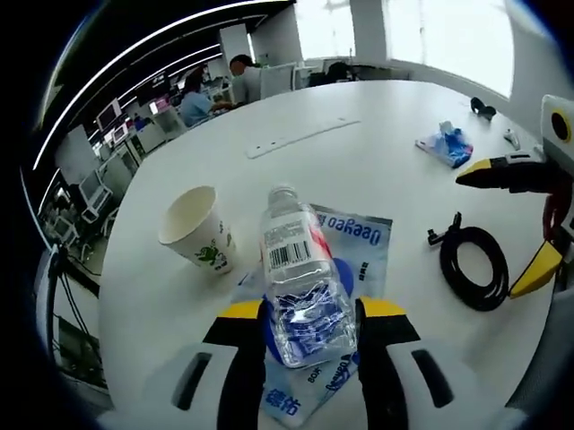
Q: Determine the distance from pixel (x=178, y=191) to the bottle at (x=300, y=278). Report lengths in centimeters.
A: approximately 36.7 centimeters
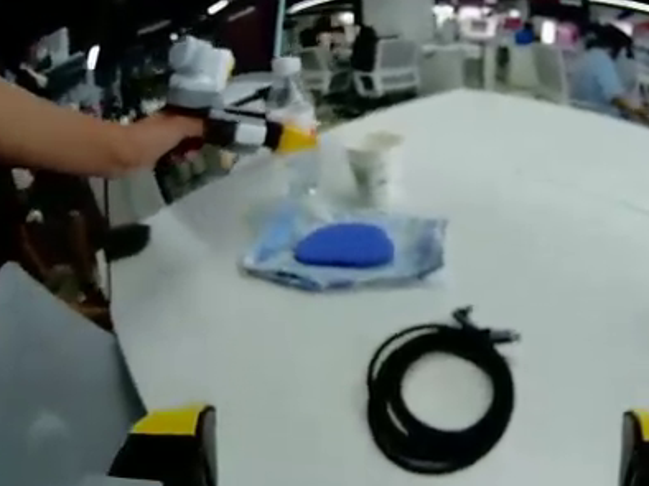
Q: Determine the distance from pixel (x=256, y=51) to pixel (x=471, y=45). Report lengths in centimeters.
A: approximately 331.4 centimeters
